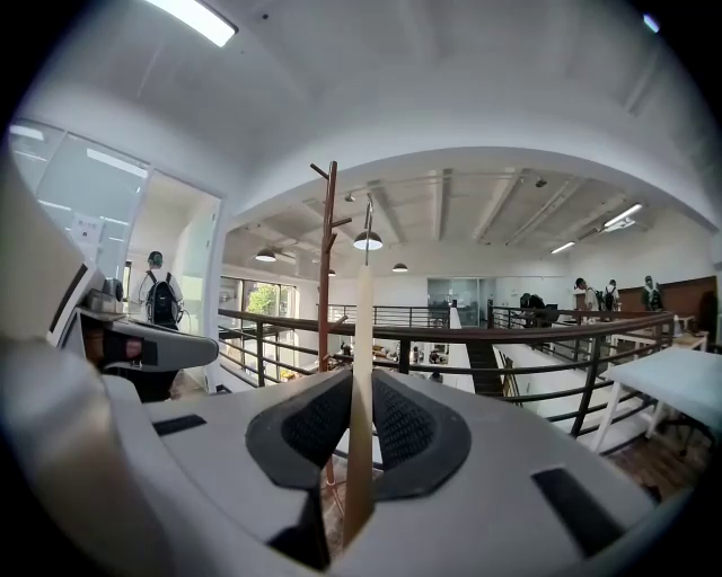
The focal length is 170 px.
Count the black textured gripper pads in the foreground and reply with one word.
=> Two
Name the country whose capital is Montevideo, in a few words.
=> Uruguay, in South America
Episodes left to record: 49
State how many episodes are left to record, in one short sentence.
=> There are 49 episodes left to record.
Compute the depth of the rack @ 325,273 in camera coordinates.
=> Approximately 2.0 ft
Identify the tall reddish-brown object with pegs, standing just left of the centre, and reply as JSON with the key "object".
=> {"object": "coat rack"}
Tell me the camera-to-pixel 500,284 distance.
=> Approximately 16.2 ft
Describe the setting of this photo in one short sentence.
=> It is an indoor upper floor with white walls and a dark railing overlooking a lower level.
